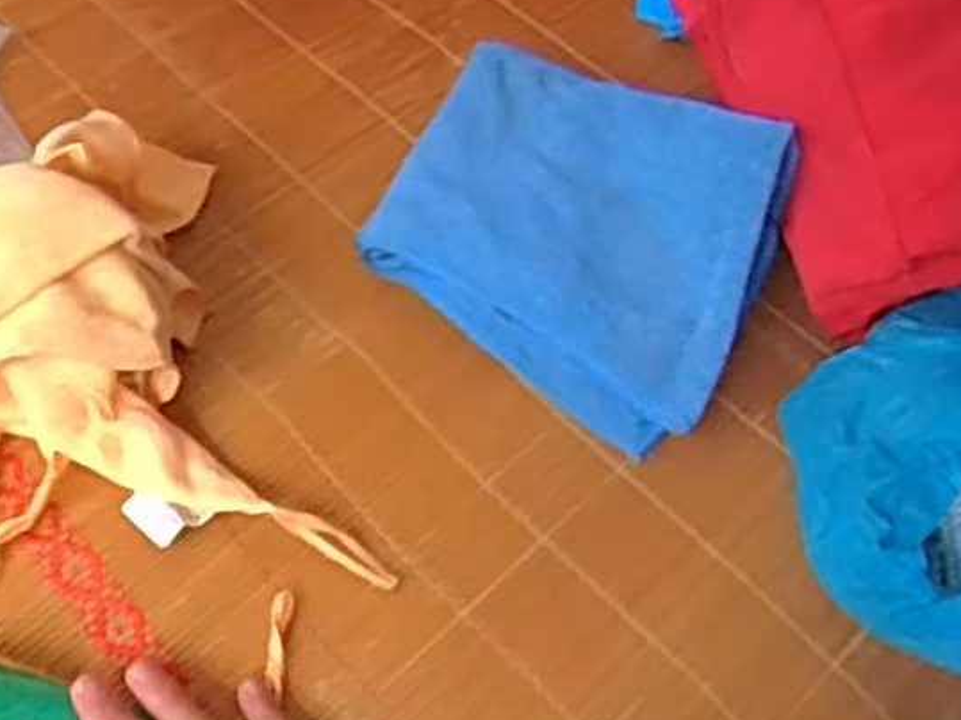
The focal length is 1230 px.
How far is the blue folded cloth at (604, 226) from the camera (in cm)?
60.1
